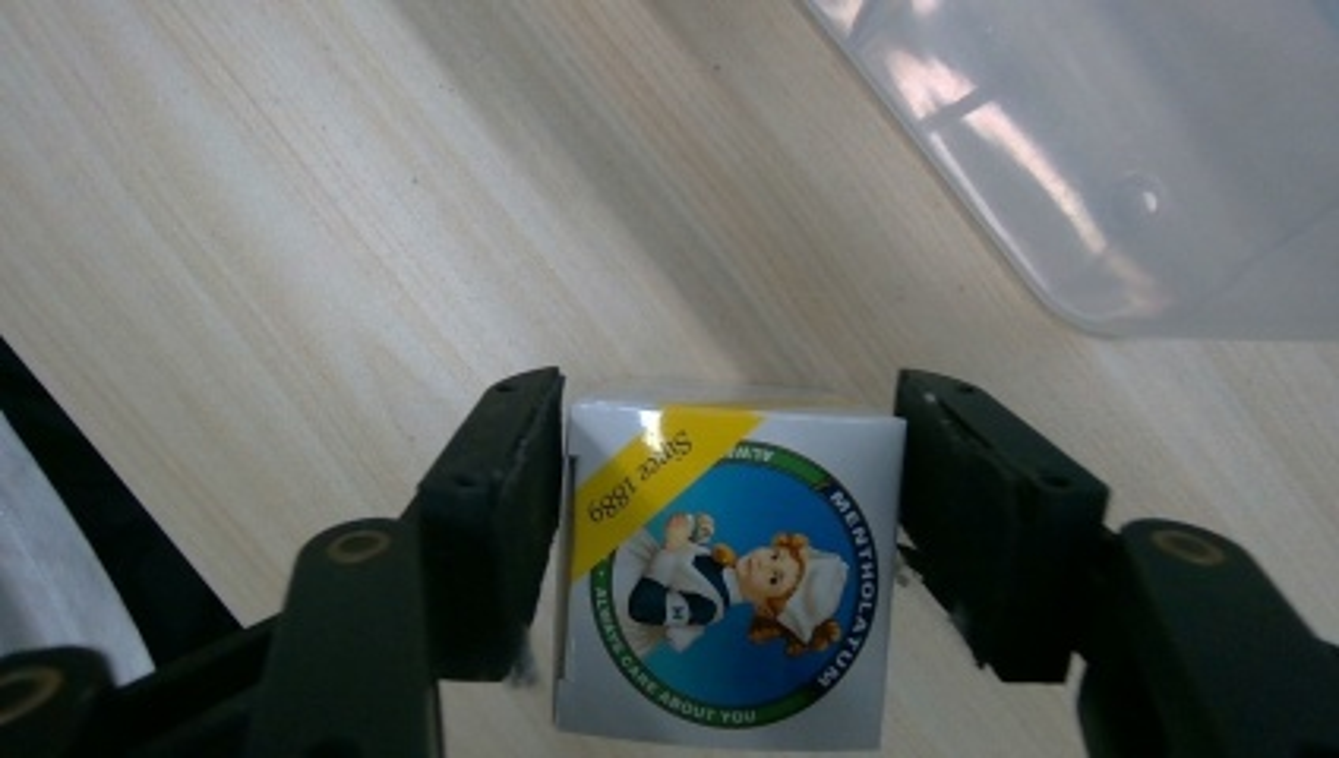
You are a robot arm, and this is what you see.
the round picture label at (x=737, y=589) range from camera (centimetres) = 8.4
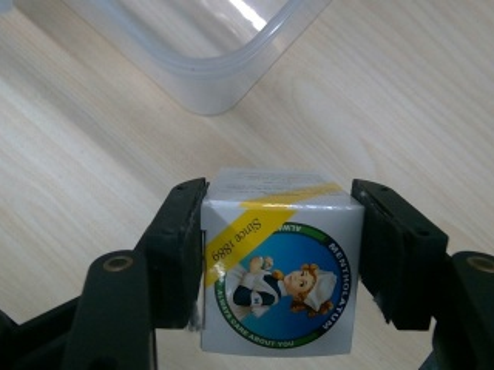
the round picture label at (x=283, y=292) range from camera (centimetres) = 8.4
